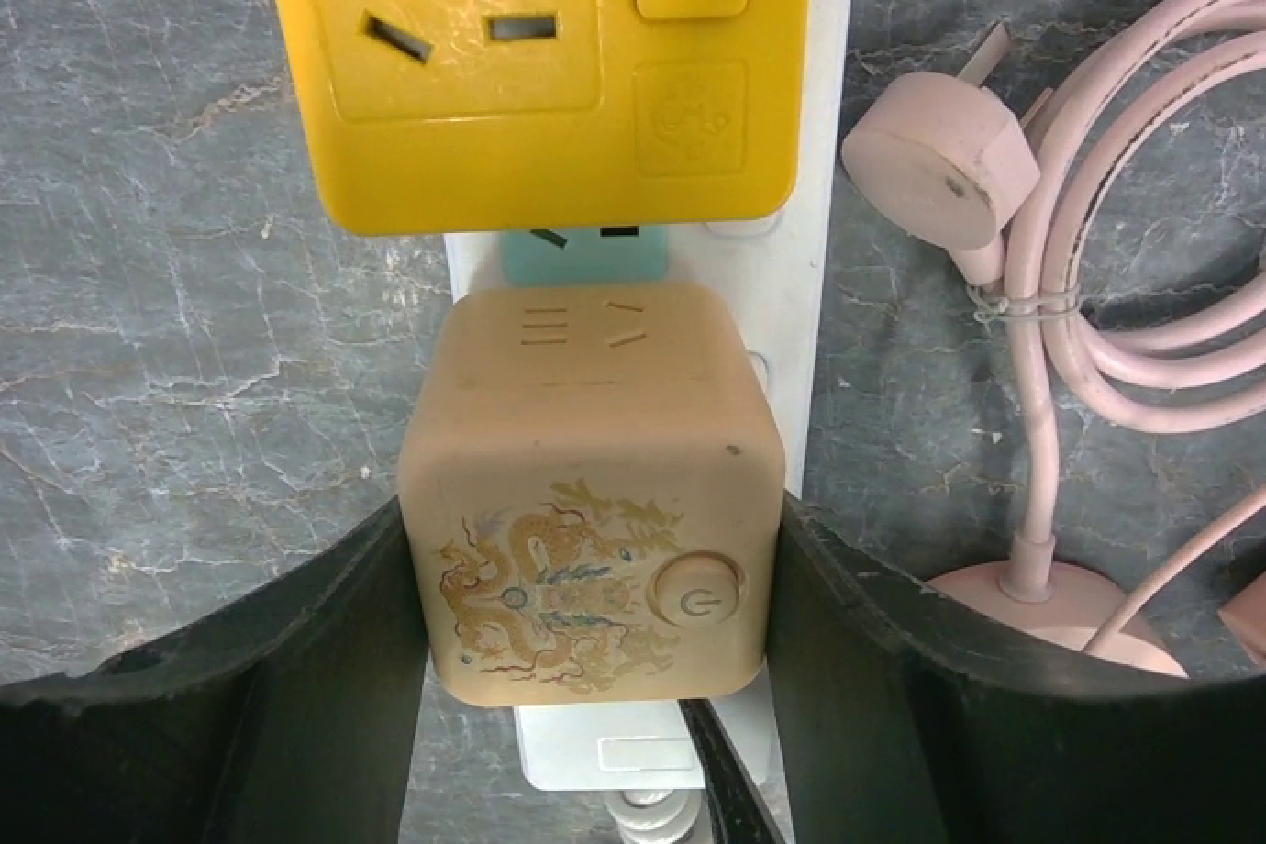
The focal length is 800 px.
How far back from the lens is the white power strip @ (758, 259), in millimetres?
Maybe 161 millimetres.
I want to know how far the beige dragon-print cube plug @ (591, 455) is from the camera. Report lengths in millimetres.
Estimated at 111 millimetres.
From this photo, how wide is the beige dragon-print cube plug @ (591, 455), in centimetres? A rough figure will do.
About 6 centimetres, judging by the image.
